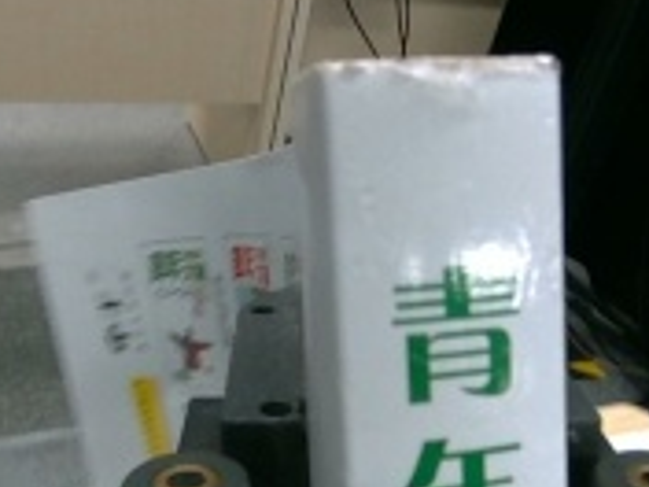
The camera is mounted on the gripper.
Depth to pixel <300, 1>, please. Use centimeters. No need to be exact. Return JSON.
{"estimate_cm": 151}

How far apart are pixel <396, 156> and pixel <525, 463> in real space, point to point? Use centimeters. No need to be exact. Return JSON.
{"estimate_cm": 3}

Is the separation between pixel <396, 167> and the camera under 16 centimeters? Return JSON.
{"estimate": true}

